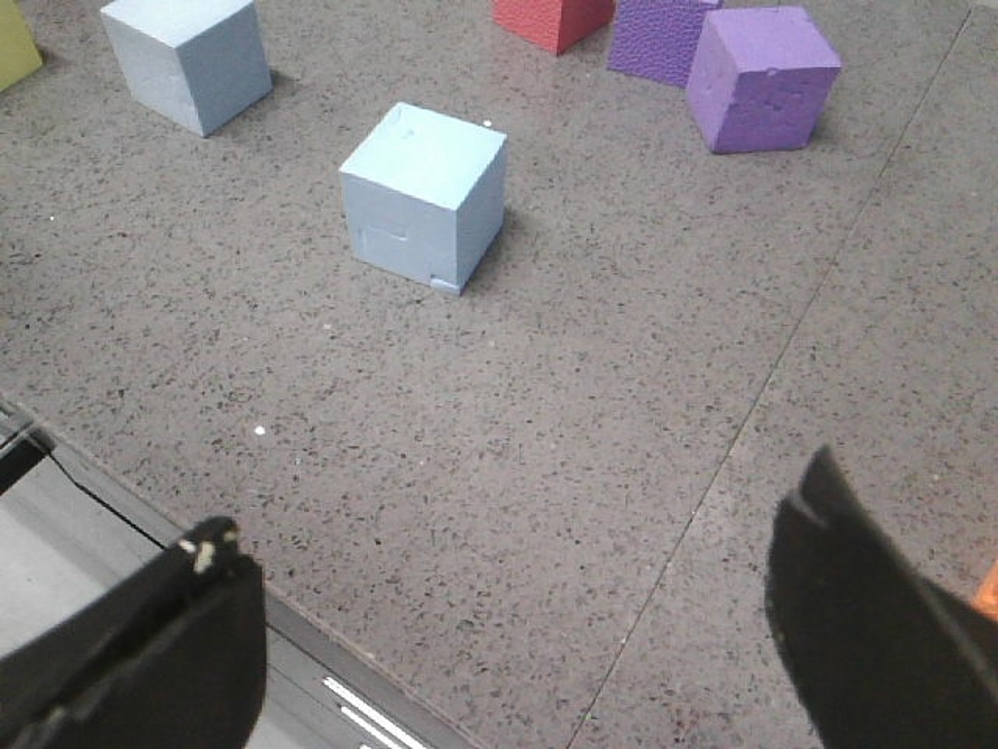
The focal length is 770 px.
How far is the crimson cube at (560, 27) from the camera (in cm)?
53.2
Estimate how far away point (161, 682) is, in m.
0.088
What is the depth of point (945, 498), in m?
0.335
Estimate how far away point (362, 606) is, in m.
0.296
